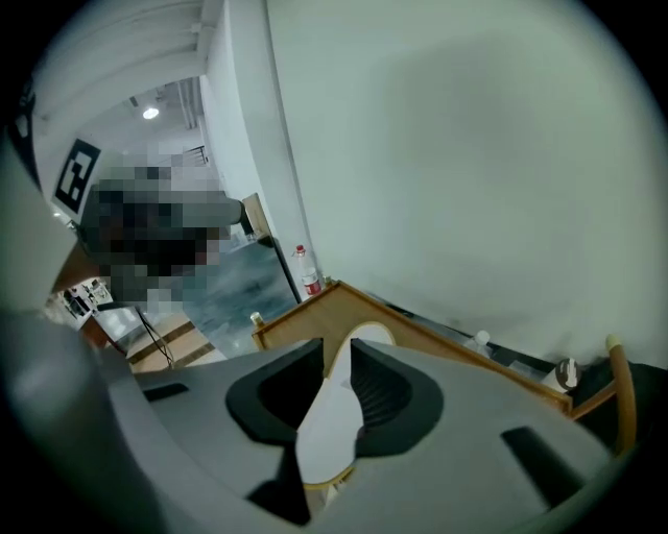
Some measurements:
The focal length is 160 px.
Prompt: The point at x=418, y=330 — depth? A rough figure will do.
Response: 306 mm

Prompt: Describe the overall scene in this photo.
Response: A wide-angle camera looks past a grey gripper with black fingers in an indoor space with pale walls. A wood-edged piece of furniture stands by the wall, with a white, rounded object visible between the fingers. Part of the background on the left is pixelated.

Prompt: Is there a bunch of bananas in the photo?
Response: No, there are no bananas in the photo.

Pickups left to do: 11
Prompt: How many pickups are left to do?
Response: There are 11 pickups left to do.

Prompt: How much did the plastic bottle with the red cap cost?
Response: The photo doesn't show the bottle's price, so I can't tell.

